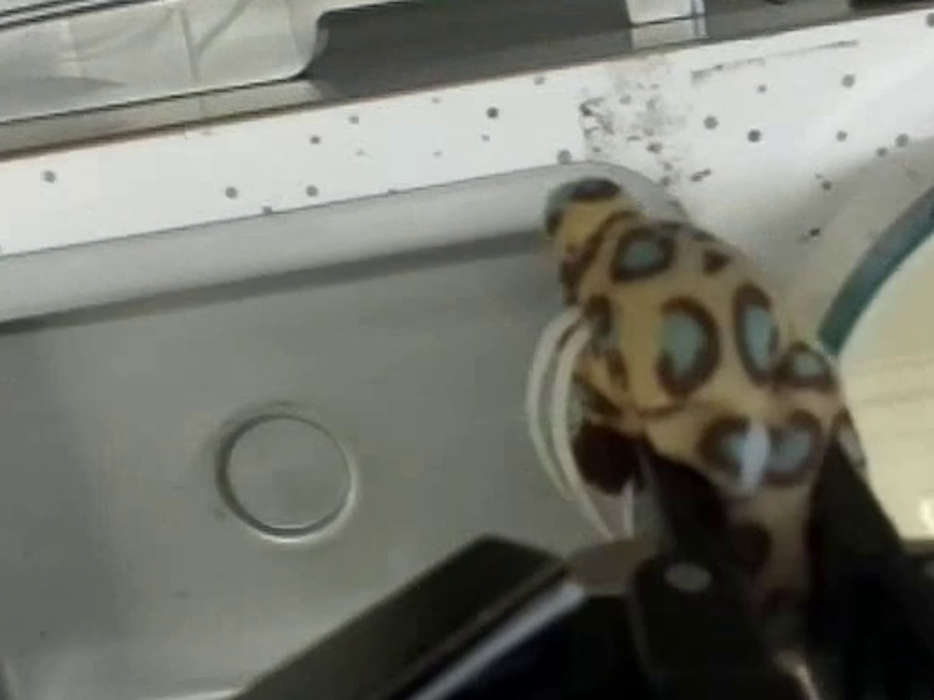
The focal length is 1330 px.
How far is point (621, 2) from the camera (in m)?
0.418
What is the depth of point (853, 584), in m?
0.136
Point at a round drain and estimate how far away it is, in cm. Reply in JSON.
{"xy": [287, 472], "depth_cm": 40.6}
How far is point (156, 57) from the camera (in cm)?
42.8
